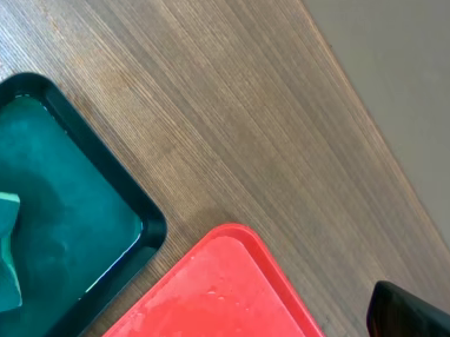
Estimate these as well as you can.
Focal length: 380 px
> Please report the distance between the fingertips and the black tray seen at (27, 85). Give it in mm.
275 mm
